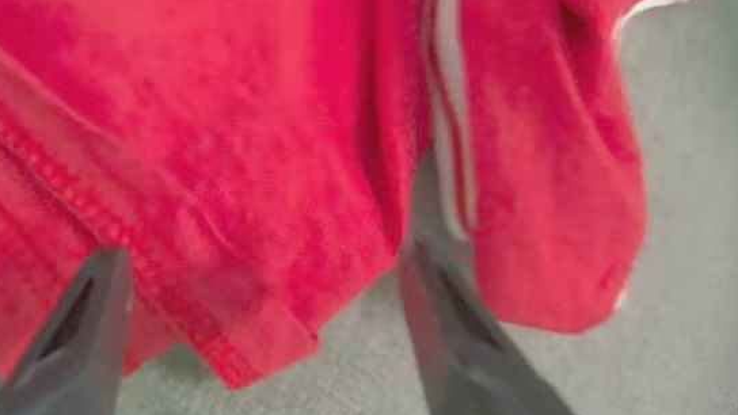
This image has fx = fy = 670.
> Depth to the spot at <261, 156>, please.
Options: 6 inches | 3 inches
6 inches
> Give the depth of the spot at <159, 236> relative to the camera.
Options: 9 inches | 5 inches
5 inches
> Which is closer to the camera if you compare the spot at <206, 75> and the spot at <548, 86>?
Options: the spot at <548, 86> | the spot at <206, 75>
the spot at <206, 75>
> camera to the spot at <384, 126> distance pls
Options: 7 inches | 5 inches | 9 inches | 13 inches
7 inches
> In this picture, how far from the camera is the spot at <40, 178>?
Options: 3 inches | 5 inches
5 inches
